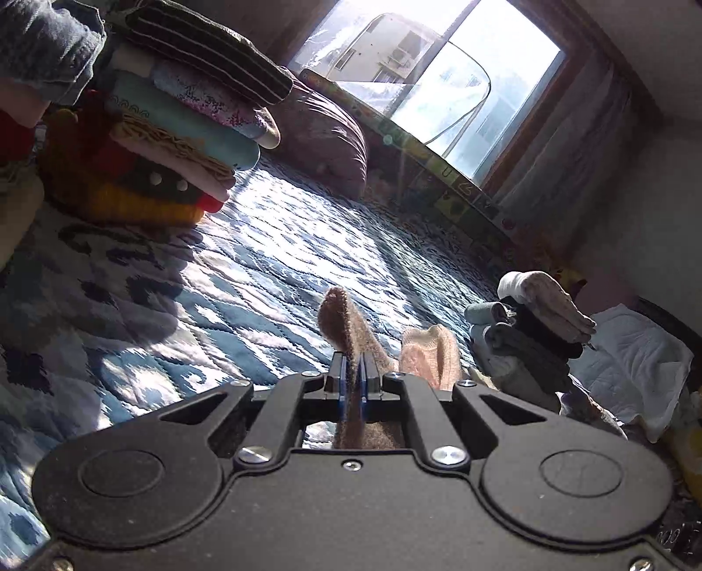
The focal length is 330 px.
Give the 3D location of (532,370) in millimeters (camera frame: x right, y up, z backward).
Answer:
(335, -163, -527)

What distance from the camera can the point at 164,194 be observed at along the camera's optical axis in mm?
283

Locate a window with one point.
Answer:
(417, 84)

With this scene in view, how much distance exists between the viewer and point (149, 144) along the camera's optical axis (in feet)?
0.784

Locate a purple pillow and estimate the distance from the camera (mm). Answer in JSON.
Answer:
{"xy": [325, 141], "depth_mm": 1098}

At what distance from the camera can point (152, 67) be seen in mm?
188

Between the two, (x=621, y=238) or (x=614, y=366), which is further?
(x=621, y=238)

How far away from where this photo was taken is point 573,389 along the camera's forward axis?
21.96 inches

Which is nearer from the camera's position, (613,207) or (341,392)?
(341,392)

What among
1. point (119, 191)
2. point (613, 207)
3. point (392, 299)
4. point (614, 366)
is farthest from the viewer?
point (613, 207)

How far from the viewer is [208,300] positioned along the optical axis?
0.260m

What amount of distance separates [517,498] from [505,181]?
1.977 m

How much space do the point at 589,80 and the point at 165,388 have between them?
2397 millimetres

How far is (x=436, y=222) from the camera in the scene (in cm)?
180.5

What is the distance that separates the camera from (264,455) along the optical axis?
6.0cm

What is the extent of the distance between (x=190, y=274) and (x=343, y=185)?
100.9 cm

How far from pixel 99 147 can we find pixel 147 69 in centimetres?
8.1

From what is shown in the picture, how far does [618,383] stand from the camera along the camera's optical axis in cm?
78.3

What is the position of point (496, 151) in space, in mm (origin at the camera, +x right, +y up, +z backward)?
(853, 779, -1696)
